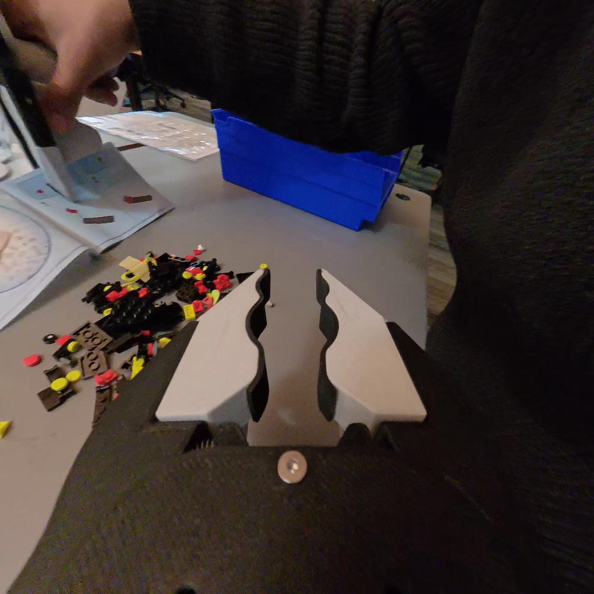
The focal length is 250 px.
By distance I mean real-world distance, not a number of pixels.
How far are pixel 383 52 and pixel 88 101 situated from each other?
2.736m

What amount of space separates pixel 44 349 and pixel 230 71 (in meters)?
0.276

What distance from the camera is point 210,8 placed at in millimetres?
194

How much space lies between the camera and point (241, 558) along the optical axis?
0.039m

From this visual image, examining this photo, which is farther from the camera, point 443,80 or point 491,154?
point 443,80

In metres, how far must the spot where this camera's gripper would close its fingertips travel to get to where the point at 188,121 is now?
0.754

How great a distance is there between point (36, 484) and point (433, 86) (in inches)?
15.64

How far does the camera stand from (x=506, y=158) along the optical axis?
13.5 centimetres

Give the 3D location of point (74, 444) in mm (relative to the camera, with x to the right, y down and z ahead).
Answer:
(-135, 90, 152)

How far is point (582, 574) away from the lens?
10.4cm

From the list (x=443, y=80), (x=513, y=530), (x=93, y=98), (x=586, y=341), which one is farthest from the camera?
(x=93, y=98)

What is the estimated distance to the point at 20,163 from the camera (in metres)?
0.360

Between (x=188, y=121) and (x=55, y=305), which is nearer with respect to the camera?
(x=55, y=305)

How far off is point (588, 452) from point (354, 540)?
0.399ft

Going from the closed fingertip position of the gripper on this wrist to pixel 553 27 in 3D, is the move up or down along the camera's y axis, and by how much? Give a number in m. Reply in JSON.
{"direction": "up", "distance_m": 0.117}

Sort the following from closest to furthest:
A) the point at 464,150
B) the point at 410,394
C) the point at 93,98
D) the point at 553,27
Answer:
the point at 410,394 → the point at 553,27 → the point at 464,150 → the point at 93,98

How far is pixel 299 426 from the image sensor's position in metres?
0.182

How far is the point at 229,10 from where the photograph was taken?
195 mm

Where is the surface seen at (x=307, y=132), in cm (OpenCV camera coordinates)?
(1.2, -17.7, 26.8)

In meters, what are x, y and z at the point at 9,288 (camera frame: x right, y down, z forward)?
(-0.235, -0.007, 0.204)

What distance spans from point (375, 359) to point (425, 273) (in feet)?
1.062

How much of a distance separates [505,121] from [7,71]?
33.7 centimetres

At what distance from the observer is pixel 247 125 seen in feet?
1.198

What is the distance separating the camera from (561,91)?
0.116m

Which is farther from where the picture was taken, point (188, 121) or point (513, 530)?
point (188, 121)

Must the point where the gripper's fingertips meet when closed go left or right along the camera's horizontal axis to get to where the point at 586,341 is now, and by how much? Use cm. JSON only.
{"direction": "right", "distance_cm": 11.1}

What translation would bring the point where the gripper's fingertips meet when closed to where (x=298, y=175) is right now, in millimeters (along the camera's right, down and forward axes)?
(2, -173, 233)
